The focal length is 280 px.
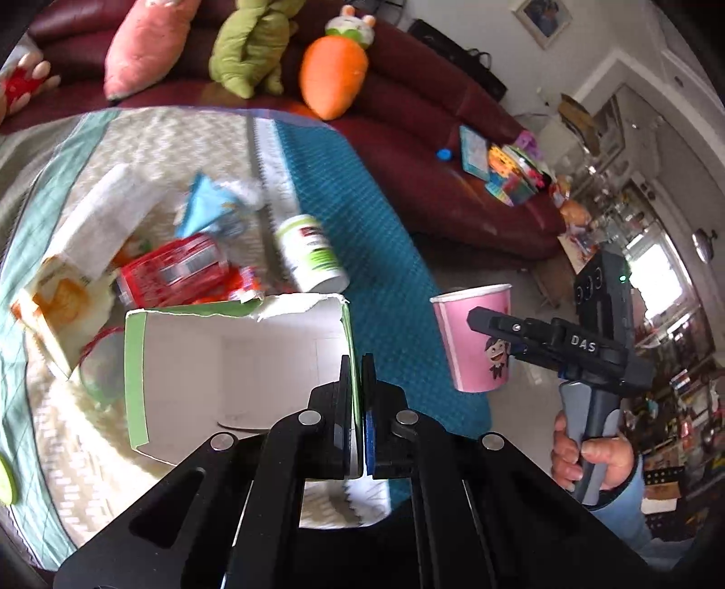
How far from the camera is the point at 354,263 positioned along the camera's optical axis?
375mm

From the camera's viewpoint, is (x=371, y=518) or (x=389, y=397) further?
(x=371, y=518)

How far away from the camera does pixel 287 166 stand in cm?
42.3

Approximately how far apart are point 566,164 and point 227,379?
240.6cm

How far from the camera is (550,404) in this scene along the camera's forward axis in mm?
1340

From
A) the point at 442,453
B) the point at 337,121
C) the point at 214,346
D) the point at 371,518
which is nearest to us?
the point at 442,453

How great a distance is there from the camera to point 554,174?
1.501 meters

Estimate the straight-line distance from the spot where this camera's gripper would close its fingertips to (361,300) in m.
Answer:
0.219

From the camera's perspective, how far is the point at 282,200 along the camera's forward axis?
0.376m

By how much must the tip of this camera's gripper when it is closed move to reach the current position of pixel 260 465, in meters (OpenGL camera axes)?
(-0.023, -0.006, 0.075)

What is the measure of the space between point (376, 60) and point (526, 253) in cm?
126.6

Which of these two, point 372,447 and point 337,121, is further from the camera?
point 337,121

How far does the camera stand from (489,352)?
0.662ft

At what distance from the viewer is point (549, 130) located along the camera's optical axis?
1467 mm

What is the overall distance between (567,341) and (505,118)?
1.718m

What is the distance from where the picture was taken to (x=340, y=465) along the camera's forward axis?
0.062 metres

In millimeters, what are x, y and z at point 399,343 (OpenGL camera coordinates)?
(55, -61, -340)

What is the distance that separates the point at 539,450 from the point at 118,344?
67.17 inches

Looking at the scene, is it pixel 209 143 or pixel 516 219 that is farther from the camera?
pixel 516 219

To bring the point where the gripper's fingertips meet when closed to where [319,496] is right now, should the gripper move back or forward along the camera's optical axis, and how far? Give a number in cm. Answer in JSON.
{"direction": "forward", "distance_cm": 6.9}

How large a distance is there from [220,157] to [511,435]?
147.4 centimetres

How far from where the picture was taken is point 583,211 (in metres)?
1.470

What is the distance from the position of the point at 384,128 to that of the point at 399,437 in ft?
3.789

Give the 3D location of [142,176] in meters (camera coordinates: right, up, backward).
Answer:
(-0.291, 0.161, -0.274)

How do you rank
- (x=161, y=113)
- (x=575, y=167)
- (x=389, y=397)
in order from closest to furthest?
1. (x=389, y=397)
2. (x=161, y=113)
3. (x=575, y=167)

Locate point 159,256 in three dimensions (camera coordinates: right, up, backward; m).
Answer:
(-0.164, 0.032, -0.190)

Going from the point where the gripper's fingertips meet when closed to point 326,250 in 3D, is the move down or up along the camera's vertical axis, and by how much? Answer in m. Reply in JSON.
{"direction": "up", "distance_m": 0.080}
